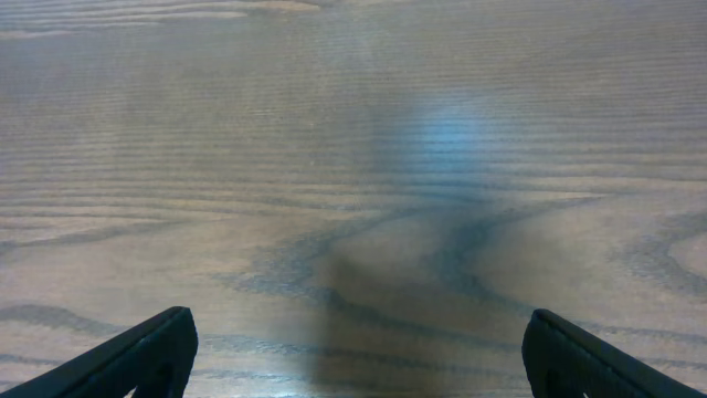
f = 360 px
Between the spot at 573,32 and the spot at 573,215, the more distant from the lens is the spot at 573,32.
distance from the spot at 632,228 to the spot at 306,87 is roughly 22.1cm
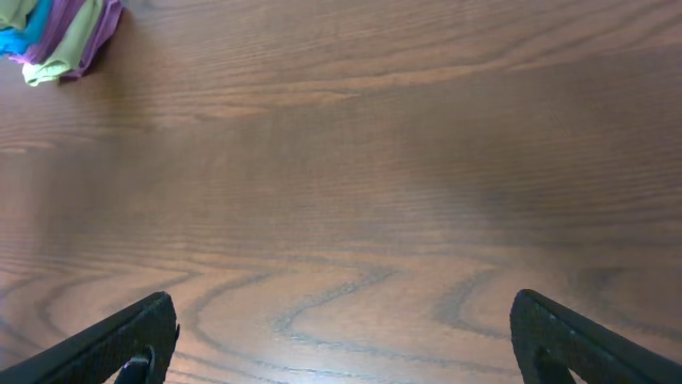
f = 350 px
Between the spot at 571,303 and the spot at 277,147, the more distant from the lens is the spot at 277,147.
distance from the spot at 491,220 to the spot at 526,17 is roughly 20.5cm
